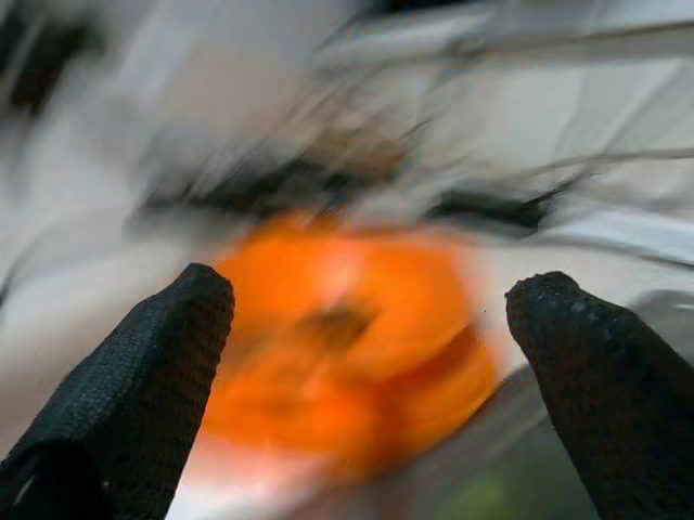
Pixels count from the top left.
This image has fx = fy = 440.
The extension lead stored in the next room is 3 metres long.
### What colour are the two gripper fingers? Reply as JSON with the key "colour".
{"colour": "black"}

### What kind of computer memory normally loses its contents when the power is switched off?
RAM

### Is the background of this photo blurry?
Yes, it is blurry.

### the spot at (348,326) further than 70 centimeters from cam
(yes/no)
no

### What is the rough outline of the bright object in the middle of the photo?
It has a roughly round outline.

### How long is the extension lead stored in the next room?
3 metres

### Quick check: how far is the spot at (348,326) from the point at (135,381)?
26.0 centimeters

